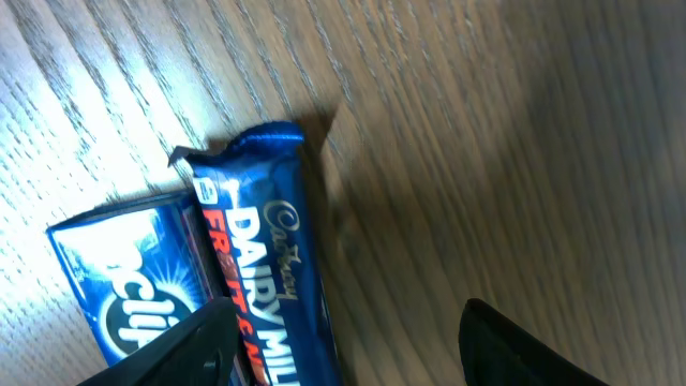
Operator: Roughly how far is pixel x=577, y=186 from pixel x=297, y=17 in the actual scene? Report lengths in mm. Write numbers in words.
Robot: One hundred fifteen millimetres
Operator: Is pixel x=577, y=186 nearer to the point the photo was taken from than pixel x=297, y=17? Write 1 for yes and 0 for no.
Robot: 0
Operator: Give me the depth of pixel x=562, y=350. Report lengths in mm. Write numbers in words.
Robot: One hundred forty-seven millimetres
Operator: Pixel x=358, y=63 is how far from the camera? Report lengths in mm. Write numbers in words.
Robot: One hundred twelve millimetres
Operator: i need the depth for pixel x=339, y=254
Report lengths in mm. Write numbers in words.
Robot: One hundred twenty-nine millimetres
